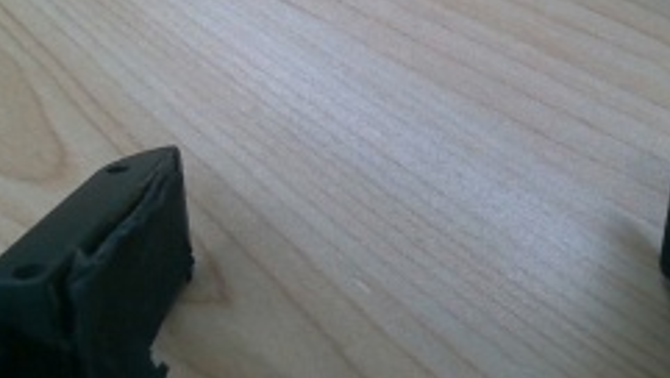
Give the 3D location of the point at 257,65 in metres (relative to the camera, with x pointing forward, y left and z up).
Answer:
(0.123, 0.016, 0.025)

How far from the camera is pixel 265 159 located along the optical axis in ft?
0.376

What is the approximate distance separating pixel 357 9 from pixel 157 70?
0.043 metres

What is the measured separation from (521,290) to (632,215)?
0.083ft

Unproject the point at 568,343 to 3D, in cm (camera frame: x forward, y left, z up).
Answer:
(9.9, -3.8, -2.5)

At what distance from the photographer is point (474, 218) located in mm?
108

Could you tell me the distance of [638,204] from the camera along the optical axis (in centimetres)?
10.7

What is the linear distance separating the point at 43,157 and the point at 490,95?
8.7cm

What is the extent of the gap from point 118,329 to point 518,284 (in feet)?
0.210

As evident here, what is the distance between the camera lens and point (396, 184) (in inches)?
4.37

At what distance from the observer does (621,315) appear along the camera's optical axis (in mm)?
100

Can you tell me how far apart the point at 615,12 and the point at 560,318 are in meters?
0.067

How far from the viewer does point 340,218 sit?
109 mm

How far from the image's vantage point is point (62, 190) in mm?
116

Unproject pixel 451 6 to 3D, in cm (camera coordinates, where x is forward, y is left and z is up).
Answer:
(12.6, -2.5, 3.9)

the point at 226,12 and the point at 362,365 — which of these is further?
the point at 226,12

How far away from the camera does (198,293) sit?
10.6 centimetres

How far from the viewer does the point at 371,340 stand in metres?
0.101

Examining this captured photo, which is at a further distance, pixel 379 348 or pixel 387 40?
pixel 387 40

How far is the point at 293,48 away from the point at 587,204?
65 millimetres

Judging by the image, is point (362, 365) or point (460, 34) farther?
point (460, 34)
